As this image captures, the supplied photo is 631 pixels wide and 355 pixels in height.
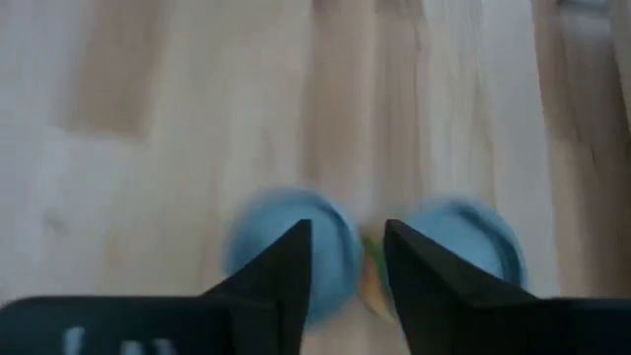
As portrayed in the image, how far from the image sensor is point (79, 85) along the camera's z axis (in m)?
0.181

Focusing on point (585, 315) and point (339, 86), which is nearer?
point (585, 315)

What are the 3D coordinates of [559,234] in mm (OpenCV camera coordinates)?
(162, 36, 212)

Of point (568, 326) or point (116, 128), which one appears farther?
point (116, 128)

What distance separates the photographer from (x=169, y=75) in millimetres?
191

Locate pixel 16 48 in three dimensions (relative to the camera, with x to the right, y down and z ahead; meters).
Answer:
(-0.172, -0.075, 0.179)

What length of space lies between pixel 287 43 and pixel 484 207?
168 millimetres

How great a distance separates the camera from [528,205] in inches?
8.40

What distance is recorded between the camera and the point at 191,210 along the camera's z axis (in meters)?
0.176

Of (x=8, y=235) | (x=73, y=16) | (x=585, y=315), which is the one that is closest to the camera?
(x=585, y=315)

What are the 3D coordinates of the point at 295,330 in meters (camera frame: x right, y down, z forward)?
(-0.006, 0.035, 0.075)

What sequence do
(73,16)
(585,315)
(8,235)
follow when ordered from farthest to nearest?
1. (73,16)
2. (8,235)
3. (585,315)

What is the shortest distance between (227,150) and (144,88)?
0.062 metres

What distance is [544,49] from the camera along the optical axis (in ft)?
0.815

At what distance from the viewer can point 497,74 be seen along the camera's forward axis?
0.235m

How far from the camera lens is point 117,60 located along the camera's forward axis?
18.8 centimetres

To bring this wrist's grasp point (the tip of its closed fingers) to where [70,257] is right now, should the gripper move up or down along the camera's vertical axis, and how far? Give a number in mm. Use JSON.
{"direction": "down", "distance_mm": 21}

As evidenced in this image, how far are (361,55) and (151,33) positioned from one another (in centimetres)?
13.5

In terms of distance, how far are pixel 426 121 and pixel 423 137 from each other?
0.012 m

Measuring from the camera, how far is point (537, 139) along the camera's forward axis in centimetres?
22.7

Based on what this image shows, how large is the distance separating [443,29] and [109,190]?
0.246 meters

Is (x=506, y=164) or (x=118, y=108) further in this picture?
(x=506, y=164)

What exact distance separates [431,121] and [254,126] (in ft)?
0.384

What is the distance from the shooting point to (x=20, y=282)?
0.507 feet

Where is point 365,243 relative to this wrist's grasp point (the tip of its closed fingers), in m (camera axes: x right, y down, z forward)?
(0.016, 0.018, 0.079)

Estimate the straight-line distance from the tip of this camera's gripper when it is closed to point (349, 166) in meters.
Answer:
0.093

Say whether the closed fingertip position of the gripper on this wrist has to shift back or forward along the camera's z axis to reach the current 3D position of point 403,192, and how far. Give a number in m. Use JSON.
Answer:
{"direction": "forward", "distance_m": 0.091}
